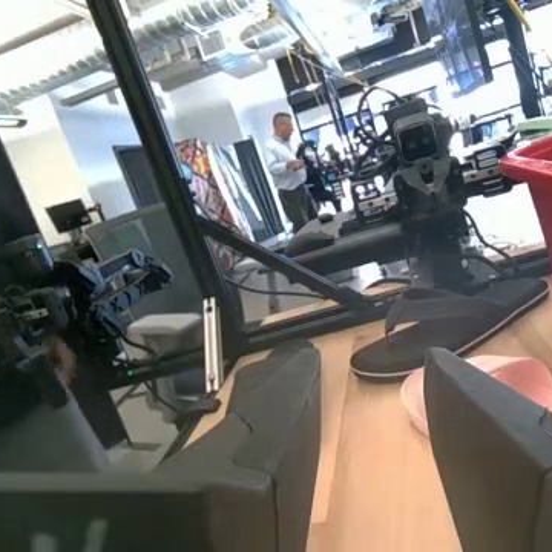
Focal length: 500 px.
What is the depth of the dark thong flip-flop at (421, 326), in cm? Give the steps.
Actual size ≈ 27.2 cm
Opposite edges: (355, 354), (538, 279)
Size in pixels = √((538 - 355)² + (354 - 279)²) = 198 px
Distance from the camera = focal length · actual size / size in pixels = 500 · 27.2 / 198 = 68.7 cm
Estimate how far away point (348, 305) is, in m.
0.782
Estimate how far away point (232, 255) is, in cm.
80.5
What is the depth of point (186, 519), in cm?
3.6
